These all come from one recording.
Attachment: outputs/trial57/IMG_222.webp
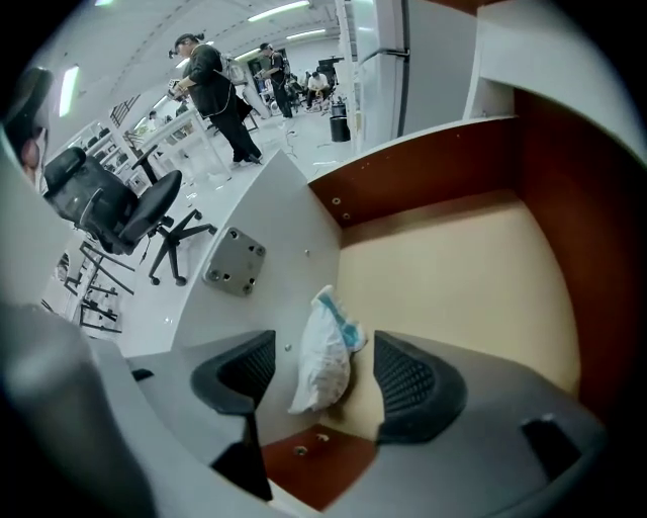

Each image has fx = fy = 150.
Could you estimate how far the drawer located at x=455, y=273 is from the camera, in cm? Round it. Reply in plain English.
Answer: Somewhere near 13 centimetres.
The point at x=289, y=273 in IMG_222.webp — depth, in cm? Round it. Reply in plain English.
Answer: That's 14 centimetres.
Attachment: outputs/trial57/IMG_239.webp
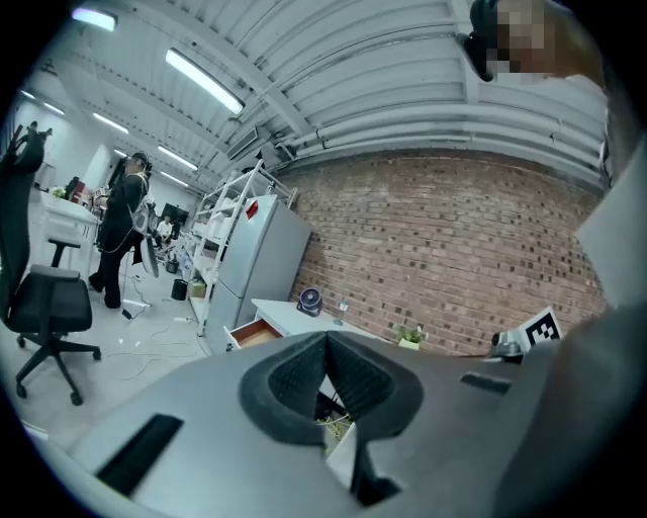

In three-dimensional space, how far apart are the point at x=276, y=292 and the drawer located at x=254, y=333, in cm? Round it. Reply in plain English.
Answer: approx 44 centimetres
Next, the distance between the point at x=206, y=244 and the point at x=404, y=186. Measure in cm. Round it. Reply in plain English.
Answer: I'd say 288 centimetres.
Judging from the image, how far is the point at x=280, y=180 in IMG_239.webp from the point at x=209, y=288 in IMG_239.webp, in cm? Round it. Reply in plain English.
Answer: Just about 198 centimetres.
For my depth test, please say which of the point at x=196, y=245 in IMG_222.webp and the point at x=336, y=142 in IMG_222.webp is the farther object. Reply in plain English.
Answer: The point at x=336, y=142 in IMG_222.webp lies farther out.
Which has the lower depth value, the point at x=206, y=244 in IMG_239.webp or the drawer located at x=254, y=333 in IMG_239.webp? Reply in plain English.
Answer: The closer one is the drawer located at x=254, y=333 in IMG_239.webp.
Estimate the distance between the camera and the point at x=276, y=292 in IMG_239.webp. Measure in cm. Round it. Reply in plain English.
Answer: Approximately 133 centimetres.
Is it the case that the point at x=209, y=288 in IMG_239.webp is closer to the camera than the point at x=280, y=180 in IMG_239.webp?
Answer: Yes.
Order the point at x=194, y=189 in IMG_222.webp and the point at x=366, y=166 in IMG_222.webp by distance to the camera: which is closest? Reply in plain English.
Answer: The point at x=366, y=166 in IMG_222.webp is closer to the camera.
